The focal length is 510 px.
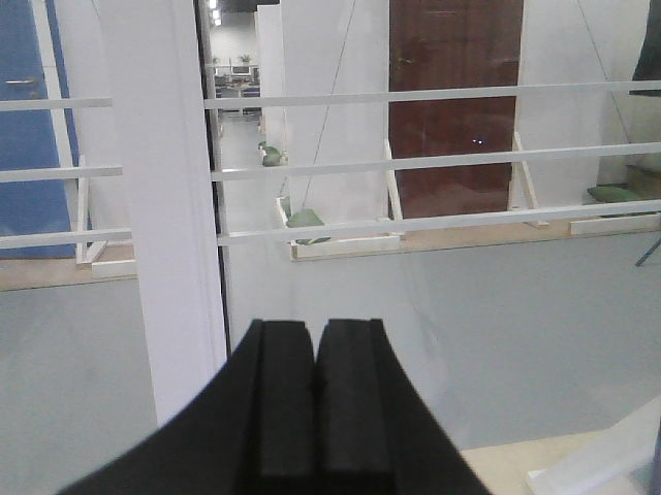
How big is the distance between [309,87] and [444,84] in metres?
0.133

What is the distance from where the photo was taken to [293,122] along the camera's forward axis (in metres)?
0.521

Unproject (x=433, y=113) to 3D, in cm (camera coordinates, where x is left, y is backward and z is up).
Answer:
(-11.6, -50.6, 10.9)

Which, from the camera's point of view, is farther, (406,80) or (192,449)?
(406,80)

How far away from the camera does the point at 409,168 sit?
51.4cm

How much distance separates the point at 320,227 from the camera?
0.547 metres

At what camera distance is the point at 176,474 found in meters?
0.073

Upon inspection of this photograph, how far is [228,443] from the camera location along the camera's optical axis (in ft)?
0.243

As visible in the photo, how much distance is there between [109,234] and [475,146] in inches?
16.08

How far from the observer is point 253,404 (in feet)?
0.277

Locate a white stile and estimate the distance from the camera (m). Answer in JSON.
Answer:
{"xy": [170, 205], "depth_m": 0.490}

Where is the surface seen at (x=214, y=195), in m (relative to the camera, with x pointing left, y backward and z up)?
(0.101, -0.507, 0.028)

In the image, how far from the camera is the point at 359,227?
0.536 metres

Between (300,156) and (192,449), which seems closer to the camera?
(192,449)

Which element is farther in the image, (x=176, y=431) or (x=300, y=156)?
(x=300, y=156)

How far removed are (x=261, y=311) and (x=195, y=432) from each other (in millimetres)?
497

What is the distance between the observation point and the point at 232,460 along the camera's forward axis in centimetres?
7.1

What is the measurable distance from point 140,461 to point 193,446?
0.020 metres
